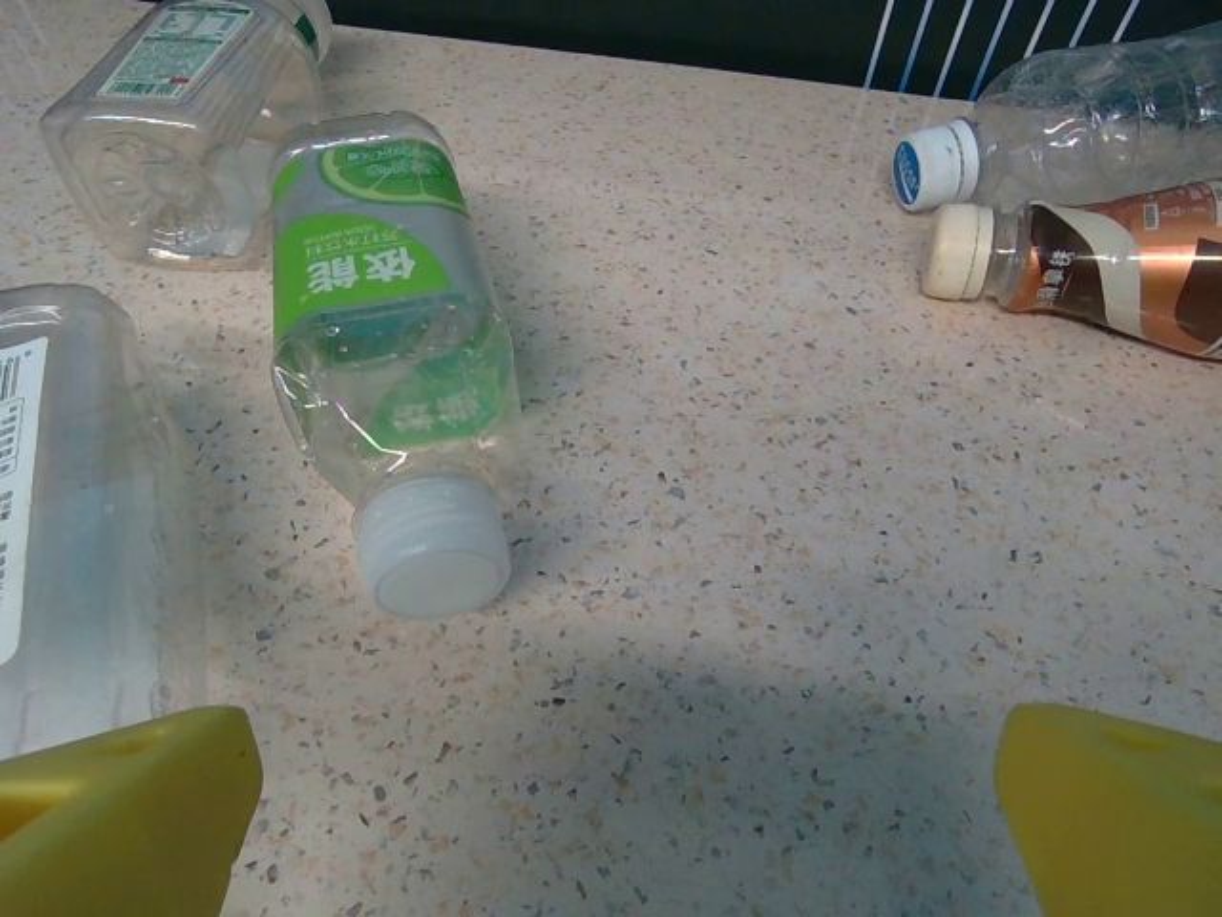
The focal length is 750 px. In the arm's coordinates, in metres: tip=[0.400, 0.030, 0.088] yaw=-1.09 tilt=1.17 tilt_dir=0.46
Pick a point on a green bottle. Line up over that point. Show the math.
Green bottle: at (392, 367)
Going straight down, the gripper lands at: (603, 882)
Error right in the image ≈ -0.051 m
Error up in the image ≈ 0.094 m
Image right, in the arm's axes = (cos(yaw), sin(yaw)) = (cos(-1.09), sin(-1.09)) = (0.462, -0.887)
Image up, in the arm's axes = (-sin(yaw), cos(yaw)) = (0.887, 0.462)
Move = error right * image right + error up * image up = -0.051 * (0.462, -0.887) + 0.094 * (0.887, 0.462) = (0.060, 0.089) m
New position = tip + move = (0.400, 0.030) + (0.060, 0.089) = (0.460, 0.119) m
Length of the move = sqrt(0.060^2 + 0.089^2) = 0.107 m
Lined up before the move (within 0.02 m)? 0.107 >= 0.02, so no
